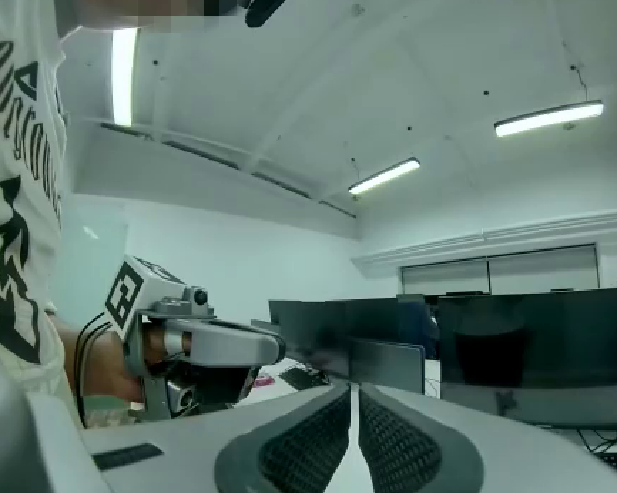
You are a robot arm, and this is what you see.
From where the picture was taken, pixel column 452, row 217 is about 10.8 ft away.
The z-distance from the camera to pixel column 203, row 284 is 9.7 ft.
In this image, the depth of pixel column 224, row 173 is roughly 11.8 ft.
